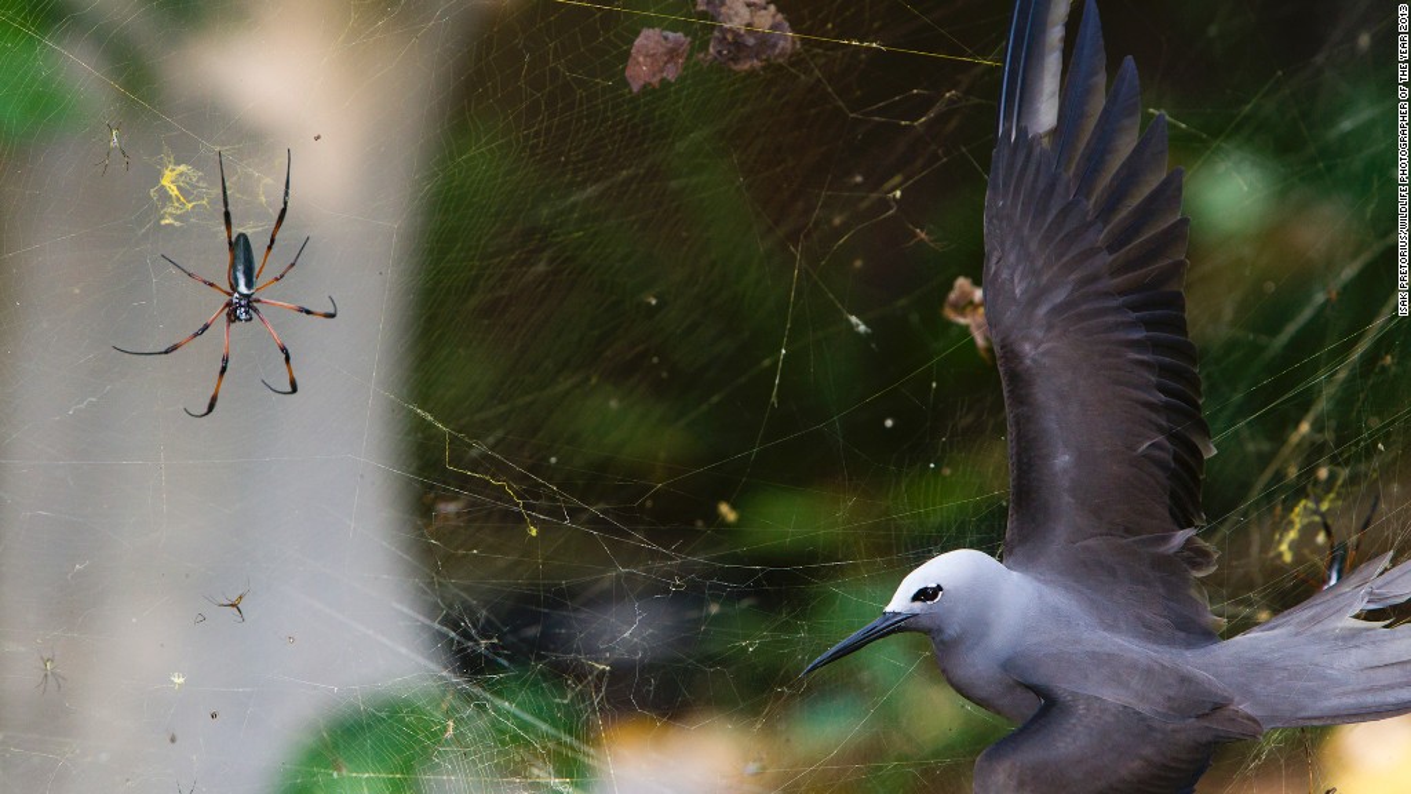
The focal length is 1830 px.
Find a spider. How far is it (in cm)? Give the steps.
Pixel: (243, 290)
Edges: (210, 414), (291, 152)
Size in pixels = √((291 - 210)² + (414 - 152)²) = 274 px
Real size ≈ 10.5 cm
Depth = focal length × real size / size in pixels = 1830 × 10.5 / 274 = 70.1 cm
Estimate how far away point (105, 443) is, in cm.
70.4
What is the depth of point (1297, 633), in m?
0.673
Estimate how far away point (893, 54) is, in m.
0.730
